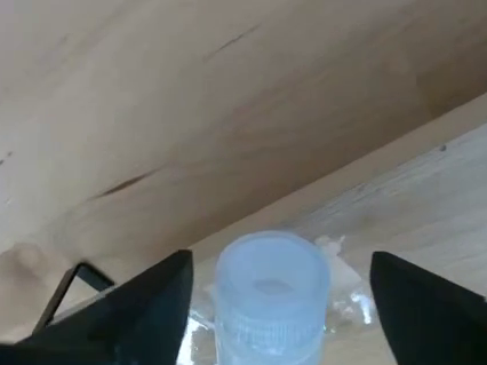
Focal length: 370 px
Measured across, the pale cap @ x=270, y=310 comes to 3.1 cm.
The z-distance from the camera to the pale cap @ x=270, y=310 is 9.8 cm.
